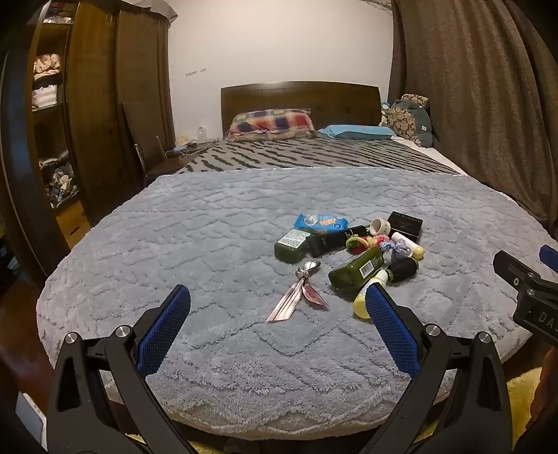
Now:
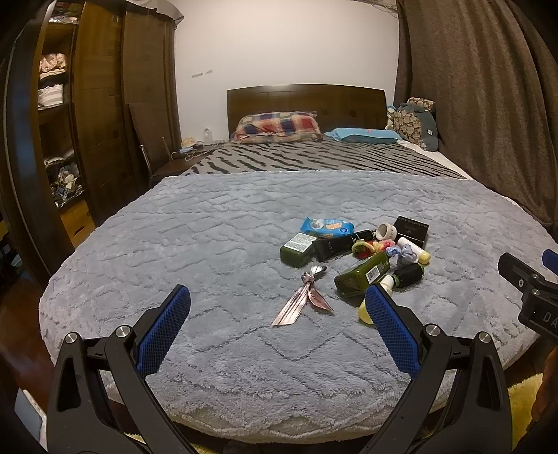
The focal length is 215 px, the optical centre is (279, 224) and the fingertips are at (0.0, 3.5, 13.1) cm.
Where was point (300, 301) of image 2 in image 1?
[294, 297]
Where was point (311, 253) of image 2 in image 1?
[305, 248]
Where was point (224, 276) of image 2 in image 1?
[219, 273]
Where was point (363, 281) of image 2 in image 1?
[357, 276]
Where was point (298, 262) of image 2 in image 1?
[292, 257]
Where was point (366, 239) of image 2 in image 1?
[359, 234]
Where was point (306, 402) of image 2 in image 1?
[302, 397]
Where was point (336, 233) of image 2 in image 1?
[330, 228]
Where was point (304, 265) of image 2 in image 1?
[299, 261]
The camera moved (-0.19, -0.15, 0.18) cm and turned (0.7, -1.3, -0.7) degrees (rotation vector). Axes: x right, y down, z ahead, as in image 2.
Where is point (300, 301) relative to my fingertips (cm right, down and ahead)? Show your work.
In image 1: (294, 297)
Lens distortion: small
Without the rotation = (294, 297) rotated by (-0.7, 1.3, 0.7) degrees = (298, 300)
Shift in x = 298 - 300 = -2 px, too small to triangulate
Depth: about 25.9 cm
Right of the camera: about 2.7 cm
Down from the camera: about 9.7 cm
From the fingertips = (right, down, depth) - fingertips = (2.7, 9.7, 25.9) - (0.0, 3.5, 13.1) = (2.7, 6.2, 12.8) cm
Between the fingers? no
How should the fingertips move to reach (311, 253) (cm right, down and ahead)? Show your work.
In image 1: (305, 248)
Lens distortion: small
Without the rotation = (305, 248) rotated by (-0.7, 1.3, 0.7) degrees = (310, 251)
Shift in y = 251 - 253 = -2 px, too small to triangulate
Depth: about 33.2 cm
Right of the camera = (x - centre x) * depth / focal length = (311 - 279) * 33.2 / 215 = 4.9 cm
Down from the camera = (y - centre y) * depth / focal length = (253 - 224) * 33.2 / 215 = 4.5 cm
From the fingertips = (right, down, depth) - fingertips = (4.9, 4.5, 33.2) - (0.0, 3.5, 13.1) = (4.9, 1.0, 20.1) cm
Between the fingers? no
